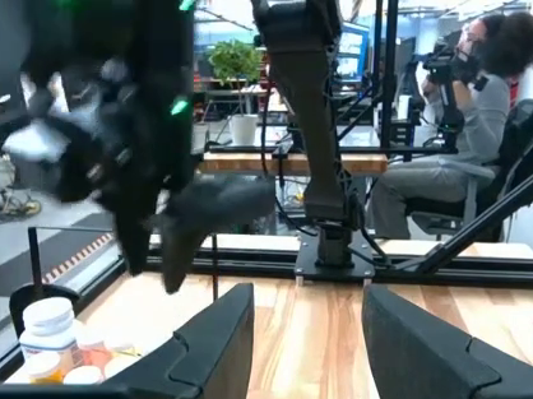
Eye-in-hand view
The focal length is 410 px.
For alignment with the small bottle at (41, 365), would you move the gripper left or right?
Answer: left
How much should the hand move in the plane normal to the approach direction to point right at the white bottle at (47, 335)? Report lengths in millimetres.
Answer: left: 214, then down: 154
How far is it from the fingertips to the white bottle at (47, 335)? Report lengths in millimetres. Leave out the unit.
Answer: 338
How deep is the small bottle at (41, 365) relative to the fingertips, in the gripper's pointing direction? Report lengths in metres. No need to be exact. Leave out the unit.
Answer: 0.18
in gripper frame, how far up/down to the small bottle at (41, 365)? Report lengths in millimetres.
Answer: down: 164
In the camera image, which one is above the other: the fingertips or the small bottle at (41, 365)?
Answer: the fingertips
